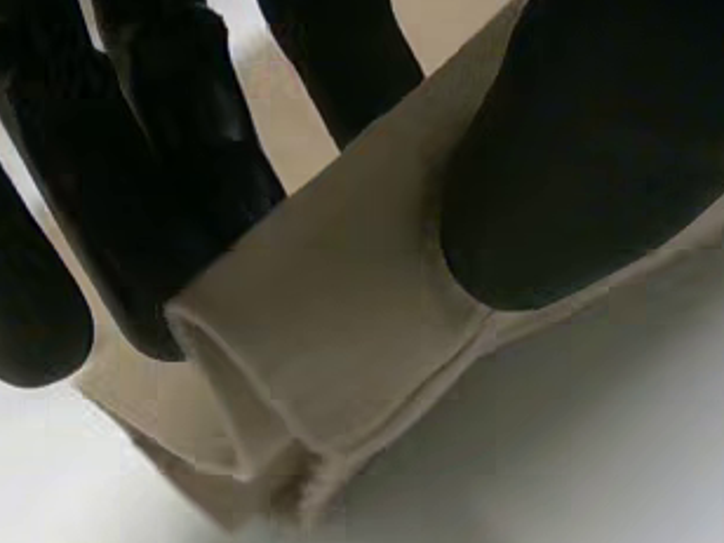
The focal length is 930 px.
Operator: Find the depth of the point at (161, 520). Report lengths in mm. No need to be exact.
Robot: about 325 millimetres
Operator: Which sits further from the lens, the point at (95, 476) or the point at (541, 511)?
Robot: the point at (95, 476)
Operator: So how far away from us is the point at (588, 342) in this picture, in mm? No need to be exact.
Robot: about 297 millimetres
